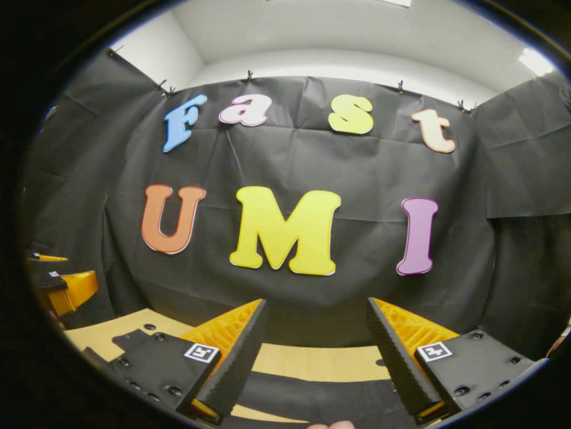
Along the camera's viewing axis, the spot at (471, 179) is five hundred eighty millimetres out.
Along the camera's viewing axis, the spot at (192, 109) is seven hundred forty-eight millimetres out.
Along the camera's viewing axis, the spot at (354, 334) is five hundred sixty-three millimetres out.
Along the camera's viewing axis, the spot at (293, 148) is six hundred eighty-seven millimetres out.
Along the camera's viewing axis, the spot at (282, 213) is six hundred forty-three millimetres out.
